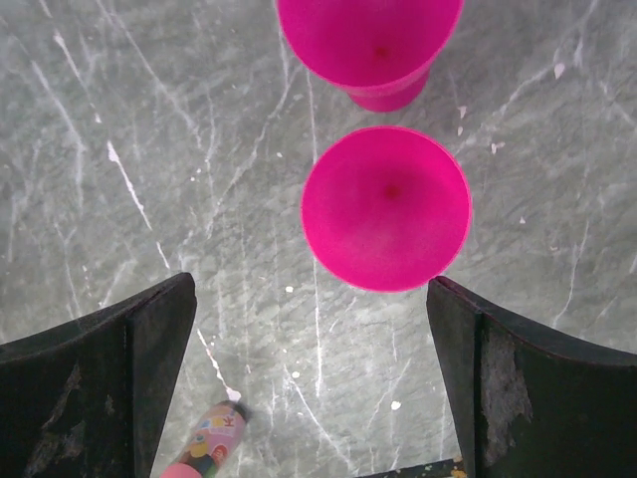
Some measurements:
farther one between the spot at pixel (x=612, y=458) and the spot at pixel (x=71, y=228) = the spot at pixel (x=71, y=228)
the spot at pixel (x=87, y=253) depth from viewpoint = 430 millimetres
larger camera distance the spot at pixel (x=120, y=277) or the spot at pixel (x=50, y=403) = the spot at pixel (x=120, y=277)
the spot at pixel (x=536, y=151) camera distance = 322 millimetres
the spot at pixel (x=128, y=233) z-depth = 414 millimetres
